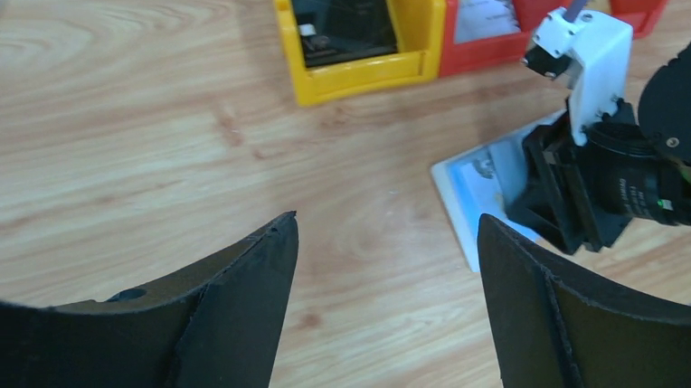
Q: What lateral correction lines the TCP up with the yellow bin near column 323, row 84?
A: 5.0cm left, roughly.
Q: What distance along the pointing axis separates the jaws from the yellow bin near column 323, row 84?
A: Around 16.1cm forward.
